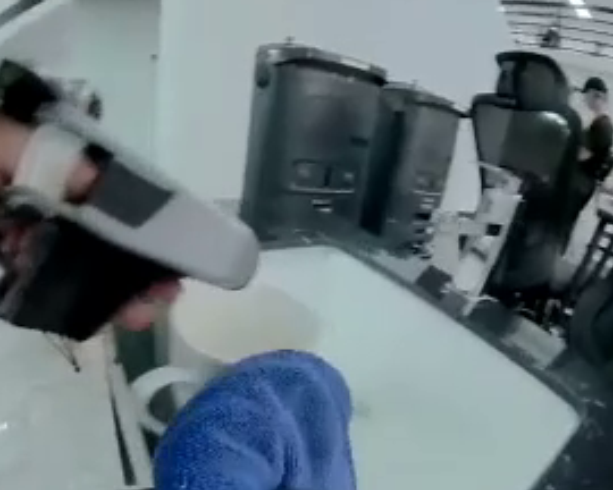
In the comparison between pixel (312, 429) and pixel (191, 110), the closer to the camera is pixel (312, 429).
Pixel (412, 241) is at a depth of 215.3 cm.
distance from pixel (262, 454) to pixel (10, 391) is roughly 144.3 cm
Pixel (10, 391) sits 90.3 cm from the camera.
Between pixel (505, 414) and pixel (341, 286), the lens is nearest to pixel (505, 414).
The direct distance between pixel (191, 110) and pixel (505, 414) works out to 104.7 cm.
